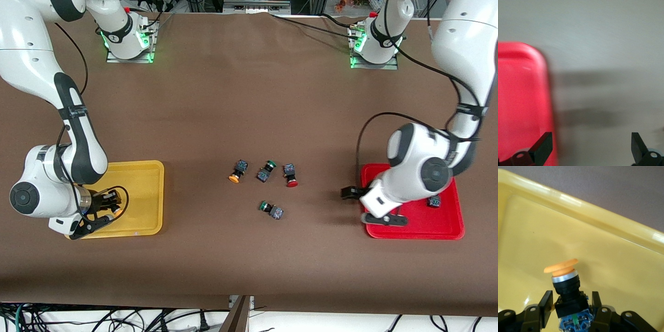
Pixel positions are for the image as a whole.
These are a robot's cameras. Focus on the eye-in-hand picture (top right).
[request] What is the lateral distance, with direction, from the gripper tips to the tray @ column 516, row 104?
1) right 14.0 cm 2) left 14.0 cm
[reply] 2)
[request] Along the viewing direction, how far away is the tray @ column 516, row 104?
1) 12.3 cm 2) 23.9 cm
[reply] 2)
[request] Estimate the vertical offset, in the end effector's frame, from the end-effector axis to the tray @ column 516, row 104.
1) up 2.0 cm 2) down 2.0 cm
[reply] 1)
